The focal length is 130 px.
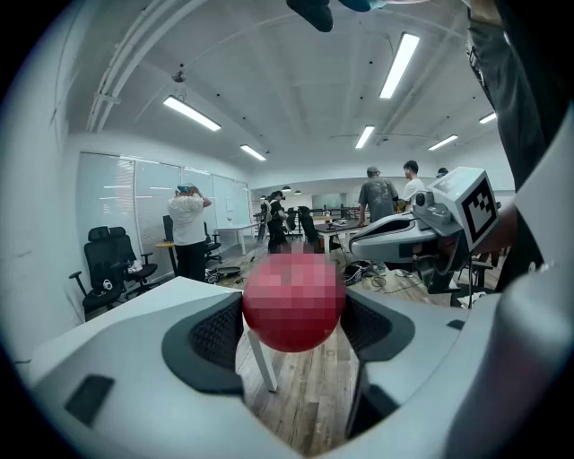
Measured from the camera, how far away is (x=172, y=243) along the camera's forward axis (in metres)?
1.850

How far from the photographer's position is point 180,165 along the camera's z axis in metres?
2.420

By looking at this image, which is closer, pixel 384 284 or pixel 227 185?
pixel 384 284

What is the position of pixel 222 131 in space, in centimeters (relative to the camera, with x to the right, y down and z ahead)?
(-179.5, -262.2, 301.9)

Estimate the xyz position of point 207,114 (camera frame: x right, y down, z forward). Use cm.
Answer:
(-181.4, -253.4, 222.4)

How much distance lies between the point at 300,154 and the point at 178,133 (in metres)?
3.895

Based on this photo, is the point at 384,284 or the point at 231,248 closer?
the point at 384,284

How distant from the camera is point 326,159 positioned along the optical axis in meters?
4.497

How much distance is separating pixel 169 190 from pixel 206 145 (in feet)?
5.743

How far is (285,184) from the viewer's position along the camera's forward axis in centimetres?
500.4

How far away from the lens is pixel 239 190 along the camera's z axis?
471.7 centimetres

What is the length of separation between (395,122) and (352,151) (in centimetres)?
177.7

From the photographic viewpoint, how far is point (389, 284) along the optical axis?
154.5 cm

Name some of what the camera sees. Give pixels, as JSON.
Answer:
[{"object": "red fruit", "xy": [292, 301]}]

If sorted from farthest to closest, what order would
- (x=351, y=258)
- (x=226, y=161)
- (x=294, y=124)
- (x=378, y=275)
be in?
(x=226, y=161)
(x=294, y=124)
(x=351, y=258)
(x=378, y=275)

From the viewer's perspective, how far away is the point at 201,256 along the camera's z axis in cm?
154.5

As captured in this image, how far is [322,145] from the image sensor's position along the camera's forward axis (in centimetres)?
440.0

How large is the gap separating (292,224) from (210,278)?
345.6 cm
